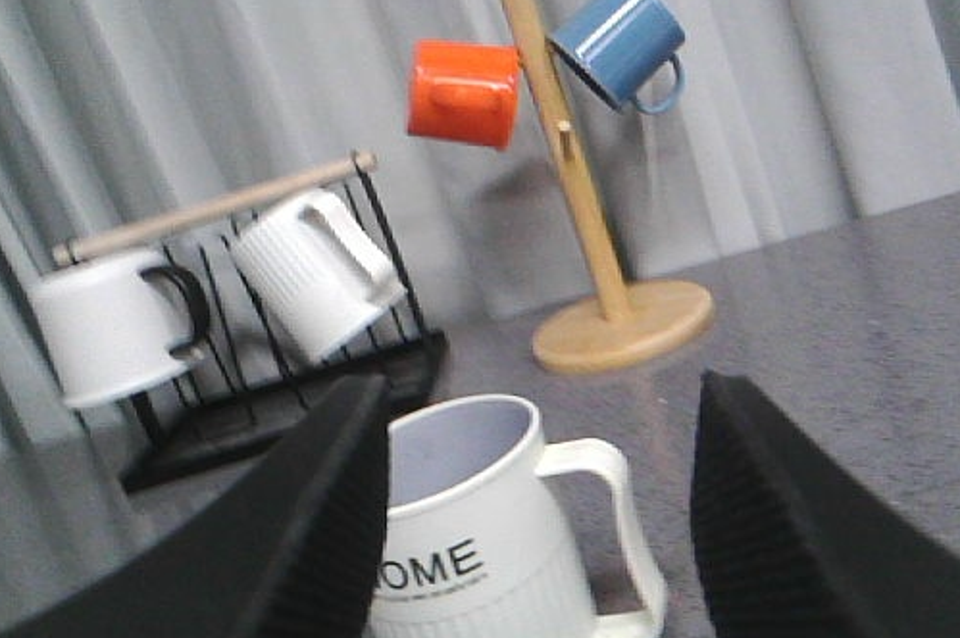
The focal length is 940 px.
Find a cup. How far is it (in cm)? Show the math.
Pixel: (624, 35)
Edge pixels: (590, 89), (671, 16)
Size in pixels = sqrt((671 - 590)^2 + (89 - 16)^2) = 109 px
True size ≈ 7.6 cm
Depth = focal length * true size / size in pixels = 940 * 7.6 / 109 = 65.5 cm
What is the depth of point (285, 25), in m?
0.799
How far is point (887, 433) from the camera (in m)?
0.446
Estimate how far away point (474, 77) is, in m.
0.654
